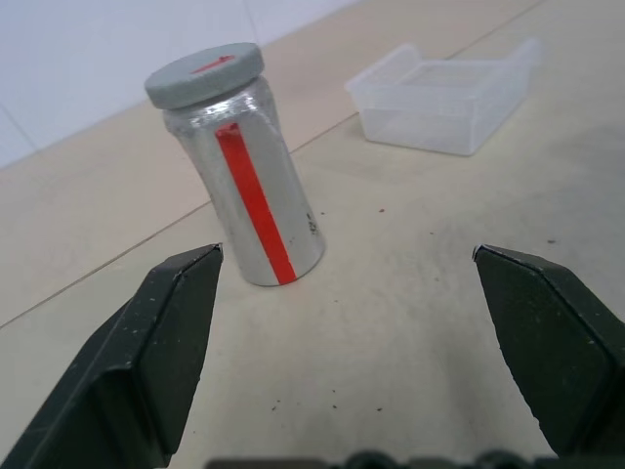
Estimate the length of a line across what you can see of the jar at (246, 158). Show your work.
True span ≈ 11.6 cm
Opposite edges: (194, 54), (304, 273)
Apparent span = √((304 − 194)² + (273 − 54)²) = 245 px
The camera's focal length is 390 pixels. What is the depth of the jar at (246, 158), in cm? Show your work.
Distance = focal length × true span / apparent span = 390 × 11.6 / 245 = 18.5 cm
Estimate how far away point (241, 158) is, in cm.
16.8
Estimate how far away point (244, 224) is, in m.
0.183
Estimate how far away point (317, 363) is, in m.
0.160
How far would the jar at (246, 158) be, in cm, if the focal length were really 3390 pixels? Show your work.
Distance = focal length × true span / apparent span = 3390 × 11.6 / 245 = 160.5 cm
